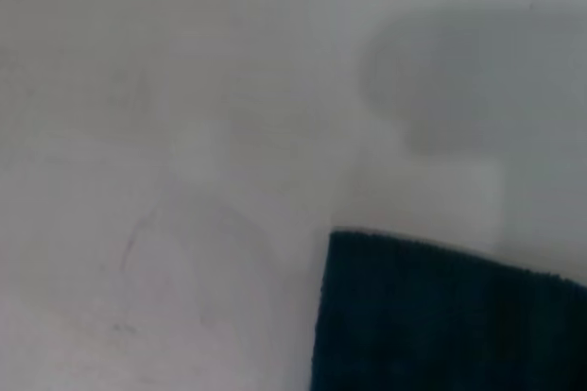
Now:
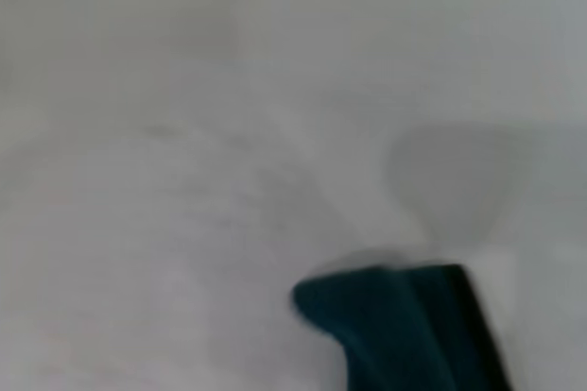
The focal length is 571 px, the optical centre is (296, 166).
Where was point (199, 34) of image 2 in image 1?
out of view
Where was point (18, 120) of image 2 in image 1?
out of view
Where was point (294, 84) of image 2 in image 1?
out of view
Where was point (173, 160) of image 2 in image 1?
out of view
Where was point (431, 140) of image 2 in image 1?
out of view
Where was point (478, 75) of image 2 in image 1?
out of view
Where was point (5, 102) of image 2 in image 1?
out of view
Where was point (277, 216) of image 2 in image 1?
out of view
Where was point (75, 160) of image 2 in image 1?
out of view
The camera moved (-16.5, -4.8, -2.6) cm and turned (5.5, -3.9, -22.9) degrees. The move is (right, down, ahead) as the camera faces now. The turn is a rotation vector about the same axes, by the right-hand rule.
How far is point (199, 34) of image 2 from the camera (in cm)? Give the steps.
In image 1: out of view, so can't triangulate
Depth by eye ≈ 26.8 cm
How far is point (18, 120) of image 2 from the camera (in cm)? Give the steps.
In image 1: out of view, so can't triangulate
Depth by eye ≈ 25.3 cm
